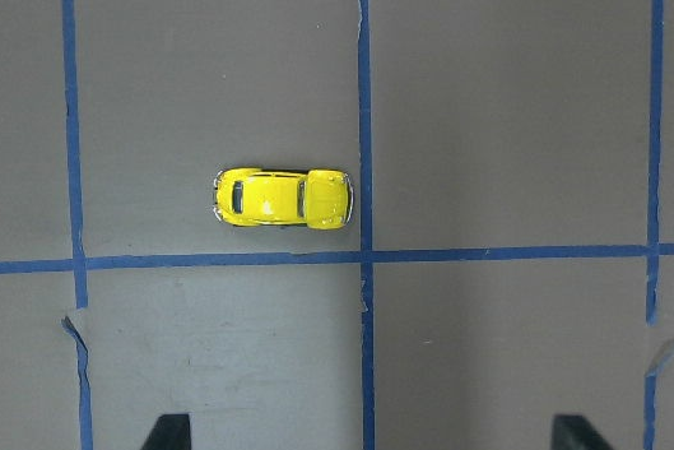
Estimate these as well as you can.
What's the overall length of the car? A rough figure will do.
Answer:
0.12 m
Guess how far the car is from the lens. A rough figure will do.
Answer:
0.47 m
width of the car? A rough figure will do.
Answer:
0.05 m
